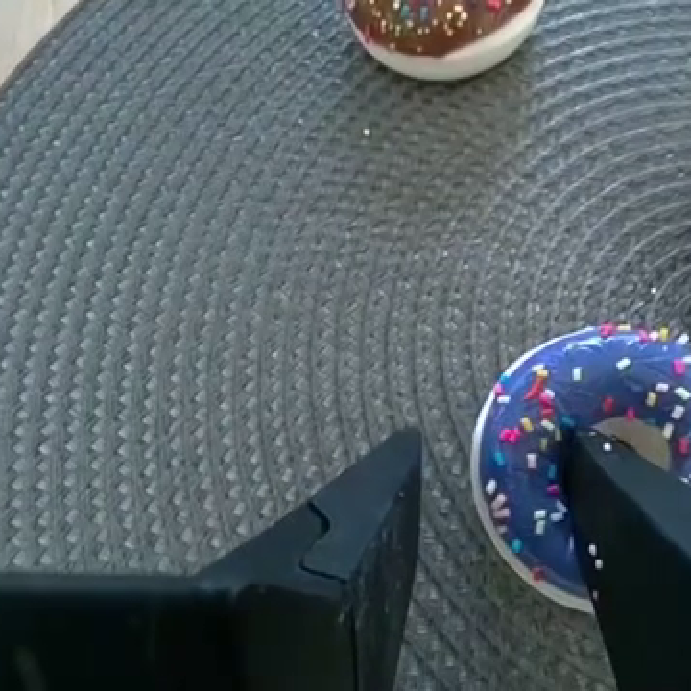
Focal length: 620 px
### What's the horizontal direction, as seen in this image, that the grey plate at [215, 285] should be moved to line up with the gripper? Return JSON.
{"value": "right"}

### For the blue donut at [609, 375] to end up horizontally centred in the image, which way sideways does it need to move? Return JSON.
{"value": "left"}

